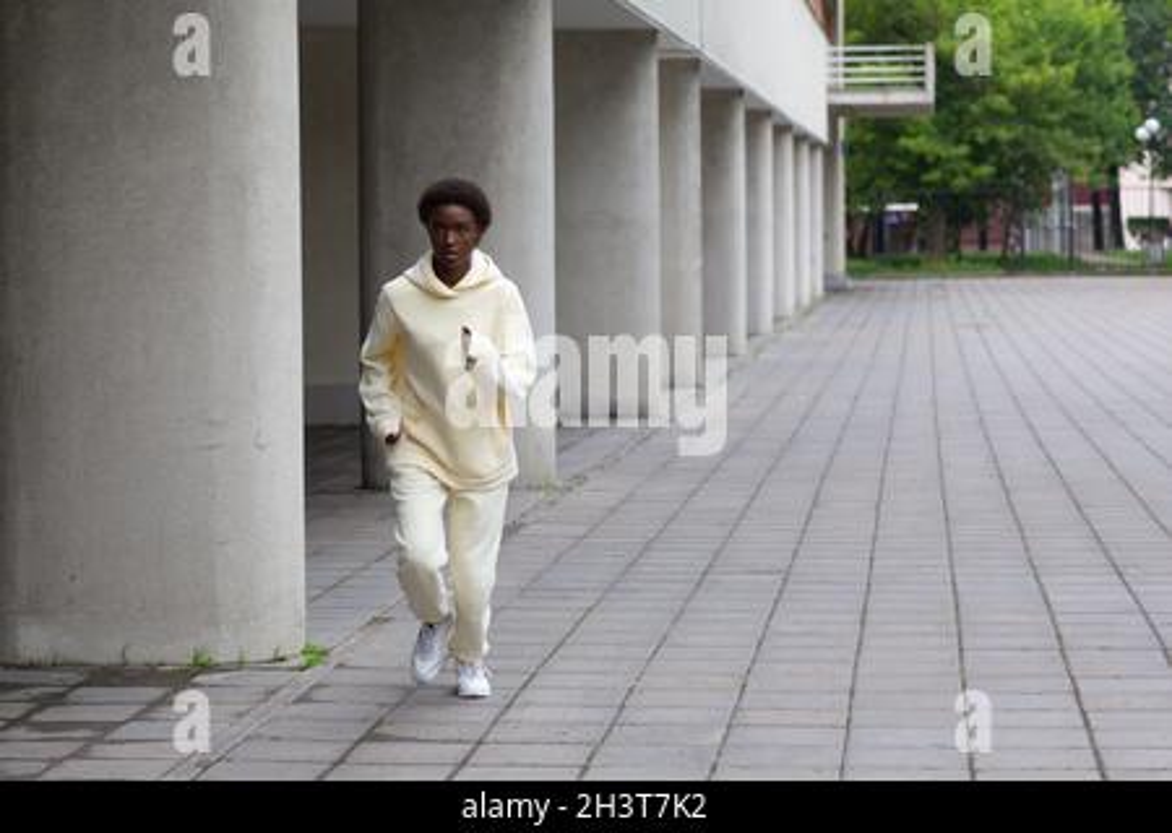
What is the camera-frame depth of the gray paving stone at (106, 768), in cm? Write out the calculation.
Edge pixels: (48, 770), (168, 769)
Real size across the view ≈ 35.2 cm
Size in pixels = √((168 − 48)² + (770 − 769)²) = 120 px
Focal length ≈ 2710 px
Depth = focal length × real size ÷ size in pixels = 2710 × 35.2 ÷ 120 = 794.9 cm
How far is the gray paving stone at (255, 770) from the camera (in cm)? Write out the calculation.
Edge pixels: (205, 770), (324, 770)
Real size across the view ≈ 34.9 cm
Size in pixels = 324 − 205 = 119 px
Depth = focal length × real size ÷ size in pixels = 2710 × 34.9 ÷ 119 = 794.8 cm
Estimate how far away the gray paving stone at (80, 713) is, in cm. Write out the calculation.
Edge pixels: (37, 713), (136, 713)
Real size across the view ≈ 32.6 cm
Size in pixels = 136 − 37 = 99 px
Depth = focal length × real size ÷ size in pixels = 2710 × 32.6 ÷ 99 = 892.4 cm
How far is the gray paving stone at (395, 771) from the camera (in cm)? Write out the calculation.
Edge pixels: (330, 772), (450, 772)
Real size across the view ≈ 35.0 cm
Size in pixels = 450 − 330 = 120 px
Depth = focal length × real size ÷ size in pixels = 2710 × 35.0 ÷ 120 = 790.4 cm
